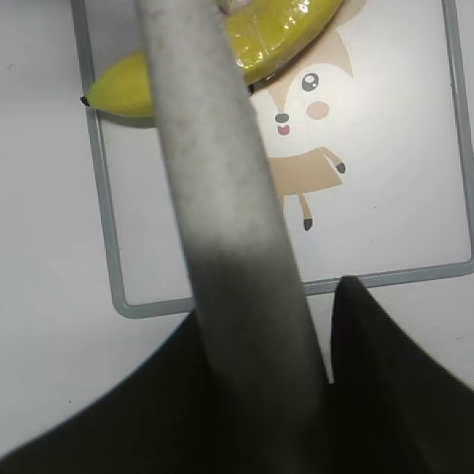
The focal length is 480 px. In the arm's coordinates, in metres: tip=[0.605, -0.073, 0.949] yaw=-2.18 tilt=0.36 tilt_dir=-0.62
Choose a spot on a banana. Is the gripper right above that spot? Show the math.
Banana: at (270, 44)
Going straight down, the gripper lands at: (286, 320)
Error right in the image ≈ -0.004 m
Error up in the image ≈ 0.108 m
Image right, in the arm's axes = (cos(yaw), sin(yaw)) = (cos(-2.18), sin(-2.18)) = (-0.572, -0.820)
Image up, in the arm's axes = (-sin(yaw), cos(yaw)) = (0.820, -0.572)
Move = error right × image right + error up × image up = -0.004 × (-0.572, -0.820) + 0.108 × (0.820, -0.572) = (0.091, -0.058) m
New position = tip + move = (0.605, -0.073) + (0.091, -0.058) = (0.696, -0.131) m
Length of the move = √(0.091² + (-0.058)²) = 0.108 m
Lined up (within 0.02 m)? 0.108 ≥ 0.02, so no
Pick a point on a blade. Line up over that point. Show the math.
Blade: at (221, 197)
Going straight down, the gripper lands at: (286, 320)
Error right in the image ≈ -0.011 m
Error up in the image ≈ 0.031 m
Image right, in the arm's axes = (cos(yaw), sin(yaw)) = (cos(-2.18), sin(-2.18)) = (-0.572, -0.820)
Image up, in the arm's axes = (-sin(yaw), cos(yaw)) = (0.820, -0.572)
Move = error right × image right + error up × image up = -0.011 × (-0.572, -0.820) + 0.031 × (0.820, -0.572) = (0.032, -0.009) m
New position = tip + move = (0.605, -0.073) + (0.032, -0.009) = (0.637, -0.082) m
Length of the move = √(0.032² + (-0.009)²) = 0.033 m
Lined up already (within 0.02 m)? 0.033 ≥ 0.02, so no
